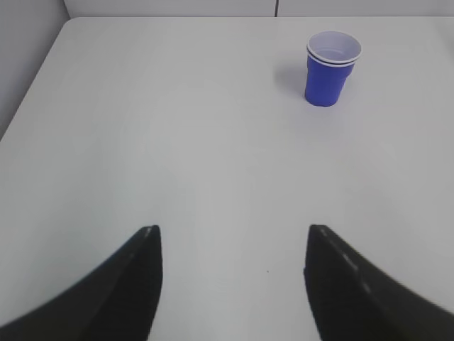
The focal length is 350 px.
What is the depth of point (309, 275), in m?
0.115
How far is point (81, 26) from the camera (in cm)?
65.3
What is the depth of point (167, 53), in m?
0.601
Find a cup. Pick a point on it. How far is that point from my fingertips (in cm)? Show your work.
Where the fingertips would meet: at (233, 250), depth ≈ 12.0 cm
Cup: at (333, 51), depth ≈ 49.5 cm
Ahead = object depth − fingertip depth = 49.5 − 12.0 = 37.5 cm
Right of the fingertips ≈ 14.8 cm
Down from the fingertips ≈ -18.3 cm
Straight-line distance = √(ahead² + right² + down²) = √(37.5² + 14.8² + (-18.3)²) = 44.3 cm
